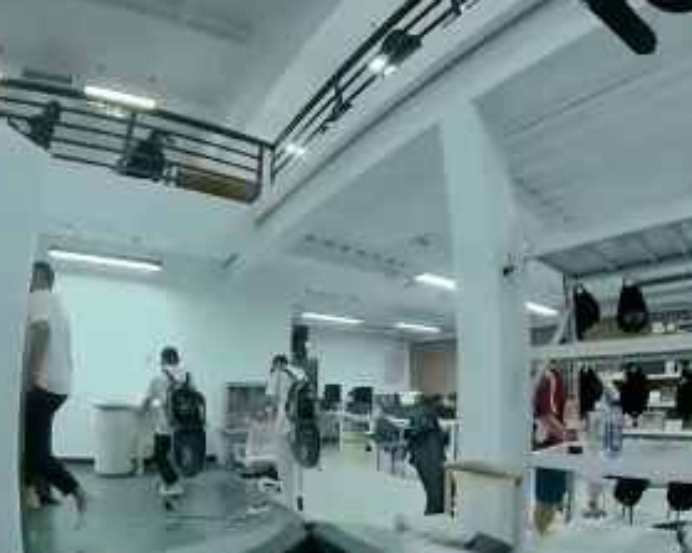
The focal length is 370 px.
Which object has the greater depth, the surface at (189, 58) or the surface at (38, 512)?
Given the surface at (189, 58) and the surface at (38, 512), the farther one from the lens is the surface at (189, 58).
Give the depth of the surface at (311, 301) relative to the camera.
The surface at (311, 301) has a depth from the camera of 549 cm.
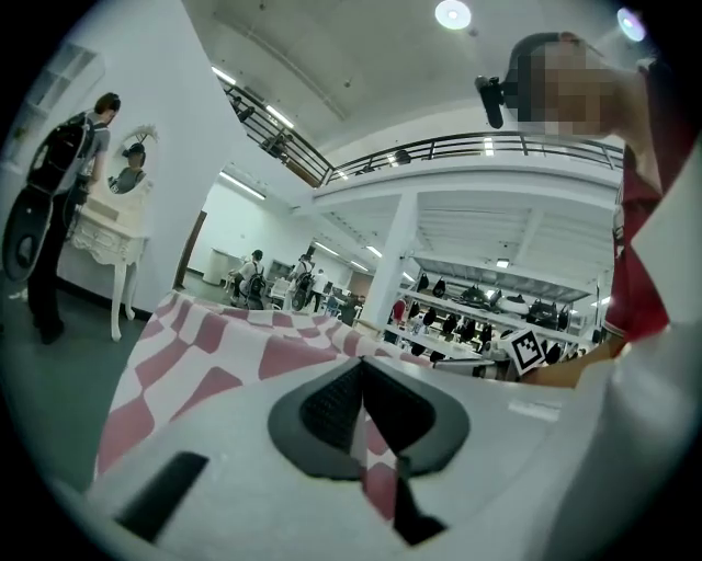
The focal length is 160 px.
Which object has the greater depth, the surface at (444, 245) or the surface at (427, 206)?
Given the surface at (444, 245) and the surface at (427, 206), the farther one from the lens is the surface at (444, 245).
Give the depth of the surface at (410, 309) relative to the camera.
The surface at (410, 309) has a depth from the camera of 222 cm.
